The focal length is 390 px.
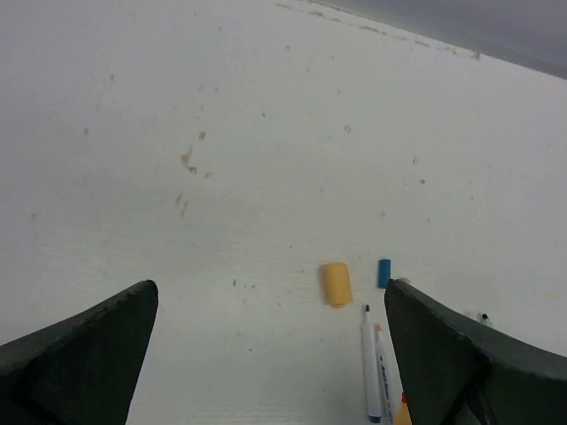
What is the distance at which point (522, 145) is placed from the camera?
0.506m

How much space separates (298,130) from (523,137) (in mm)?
320

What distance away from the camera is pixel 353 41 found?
474 millimetres

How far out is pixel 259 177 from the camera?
1.312ft

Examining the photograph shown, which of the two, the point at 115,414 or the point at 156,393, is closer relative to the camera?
the point at 115,414

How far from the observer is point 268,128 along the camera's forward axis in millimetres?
416

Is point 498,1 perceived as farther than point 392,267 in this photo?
Yes

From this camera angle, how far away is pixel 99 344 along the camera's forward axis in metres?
0.102

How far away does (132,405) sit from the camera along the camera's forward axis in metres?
0.322

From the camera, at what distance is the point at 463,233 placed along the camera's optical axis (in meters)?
0.448

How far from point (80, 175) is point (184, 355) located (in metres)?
0.189

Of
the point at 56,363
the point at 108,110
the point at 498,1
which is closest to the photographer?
the point at 56,363

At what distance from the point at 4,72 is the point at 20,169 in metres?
0.095

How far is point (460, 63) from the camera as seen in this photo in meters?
0.512

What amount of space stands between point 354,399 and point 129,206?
0.284 m

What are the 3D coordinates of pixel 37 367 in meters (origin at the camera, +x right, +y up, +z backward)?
(-0.049, -0.031, -0.077)

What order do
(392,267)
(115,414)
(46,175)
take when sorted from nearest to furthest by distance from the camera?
(115,414), (46,175), (392,267)

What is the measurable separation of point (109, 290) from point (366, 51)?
1.293 feet

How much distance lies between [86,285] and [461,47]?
53.9cm

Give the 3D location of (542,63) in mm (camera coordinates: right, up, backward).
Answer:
(388, 223, -563)

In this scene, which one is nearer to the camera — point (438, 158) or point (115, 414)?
point (115, 414)

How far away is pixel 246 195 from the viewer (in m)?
0.392

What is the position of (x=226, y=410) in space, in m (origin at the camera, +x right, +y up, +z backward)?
(-0.051, -0.177, -0.338)
